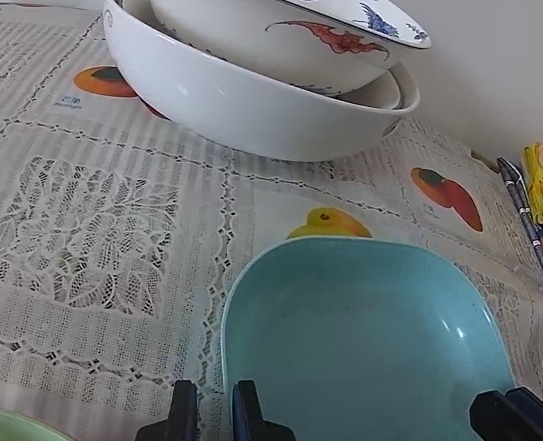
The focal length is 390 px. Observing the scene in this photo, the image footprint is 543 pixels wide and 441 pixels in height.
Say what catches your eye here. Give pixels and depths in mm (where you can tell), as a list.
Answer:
- large white bowl (251,106): 165 mm
- lace fruit-print cloth (66,233)
- painted bowl (270,16): 151 mm

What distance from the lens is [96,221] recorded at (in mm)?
159

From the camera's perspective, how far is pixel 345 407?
14.3cm

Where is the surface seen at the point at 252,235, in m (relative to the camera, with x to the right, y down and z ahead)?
(-0.009, 0.007, 0.185)

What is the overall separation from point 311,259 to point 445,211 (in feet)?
0.577

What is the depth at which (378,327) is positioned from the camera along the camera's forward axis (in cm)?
16.9

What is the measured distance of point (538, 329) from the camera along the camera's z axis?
25.6 cm

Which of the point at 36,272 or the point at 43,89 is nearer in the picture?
the point at 36,272

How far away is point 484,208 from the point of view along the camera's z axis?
329mm

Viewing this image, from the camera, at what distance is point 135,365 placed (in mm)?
128

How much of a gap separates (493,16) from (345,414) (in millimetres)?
390

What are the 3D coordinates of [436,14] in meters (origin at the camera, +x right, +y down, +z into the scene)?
(0.162, -0.202, 0.317)

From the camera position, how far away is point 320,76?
180mm

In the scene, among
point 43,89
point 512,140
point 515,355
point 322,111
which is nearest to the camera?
point 322,111

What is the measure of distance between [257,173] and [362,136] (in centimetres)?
6.2

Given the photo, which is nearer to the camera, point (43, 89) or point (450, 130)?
point (43, 89)

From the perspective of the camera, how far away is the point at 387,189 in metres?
0.264

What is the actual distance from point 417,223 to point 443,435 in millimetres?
140
